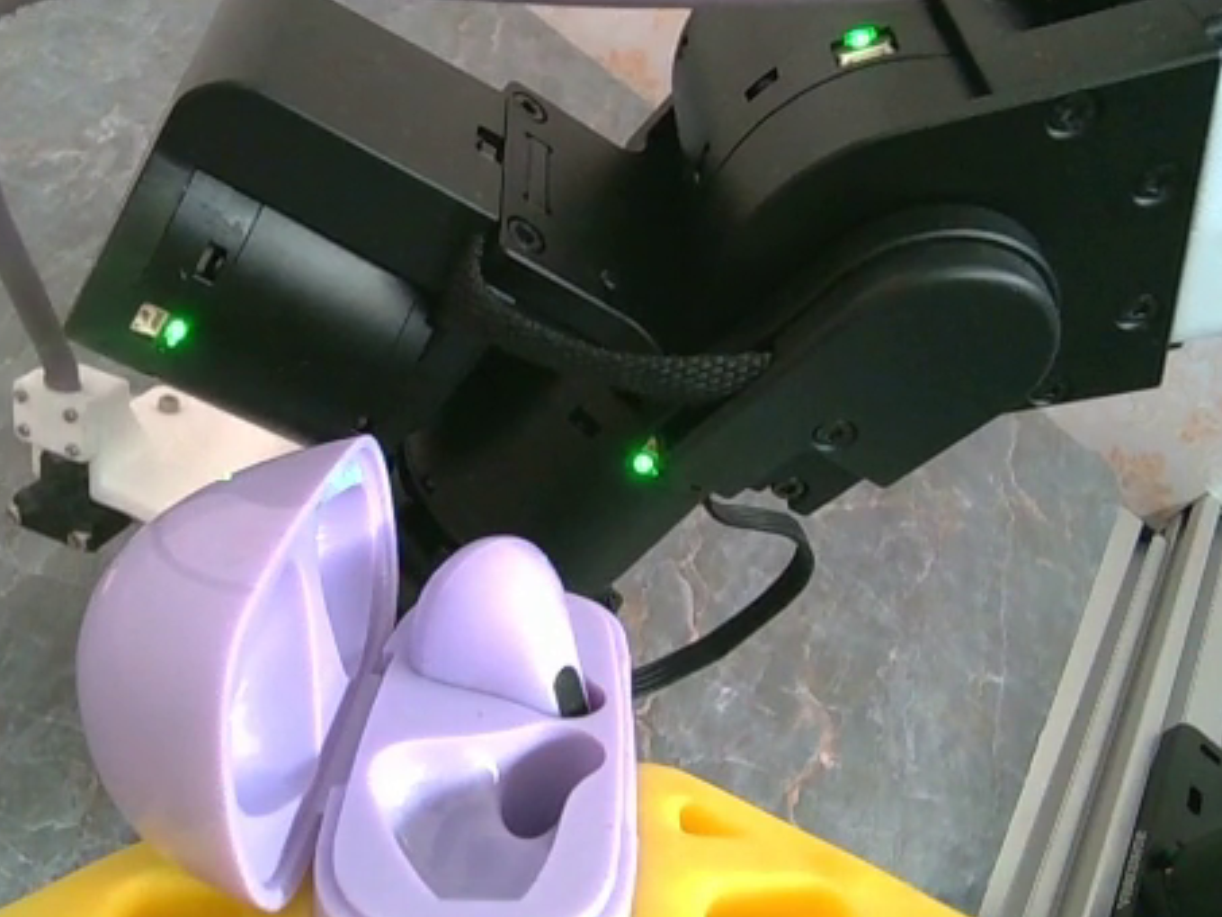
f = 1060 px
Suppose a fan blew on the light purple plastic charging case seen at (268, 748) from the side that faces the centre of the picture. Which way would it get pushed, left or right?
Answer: left
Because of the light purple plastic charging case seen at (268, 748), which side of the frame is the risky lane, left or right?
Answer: left
